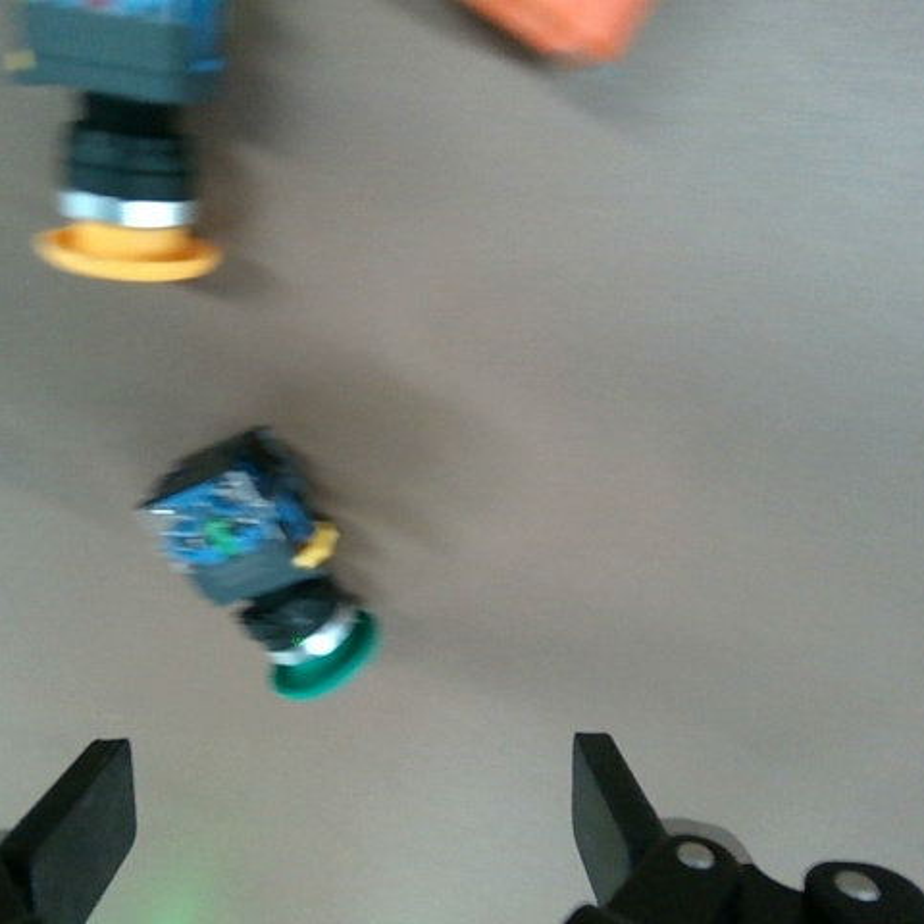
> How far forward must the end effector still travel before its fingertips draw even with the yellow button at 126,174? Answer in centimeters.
0.7cm
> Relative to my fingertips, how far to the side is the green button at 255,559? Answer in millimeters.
32mm to the left
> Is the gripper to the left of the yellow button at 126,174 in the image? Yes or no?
No
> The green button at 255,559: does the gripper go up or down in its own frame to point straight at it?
Up
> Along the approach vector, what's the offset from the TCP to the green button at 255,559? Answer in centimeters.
4.9cm
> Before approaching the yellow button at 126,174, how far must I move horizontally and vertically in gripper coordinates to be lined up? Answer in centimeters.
5.0cm to the left, 12.6cm up
